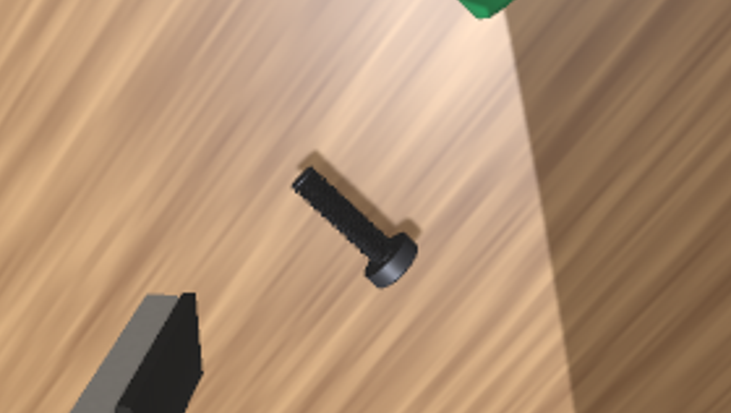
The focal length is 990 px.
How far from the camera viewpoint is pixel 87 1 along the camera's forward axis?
0.609 ft

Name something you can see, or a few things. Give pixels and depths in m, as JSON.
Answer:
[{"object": "bolt", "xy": [358, 228], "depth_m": 0.191}]

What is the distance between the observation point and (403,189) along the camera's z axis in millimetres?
195

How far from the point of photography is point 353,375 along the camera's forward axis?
21.6 cm

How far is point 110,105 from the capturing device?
195 mm

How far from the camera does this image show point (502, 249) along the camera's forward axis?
0.198 m
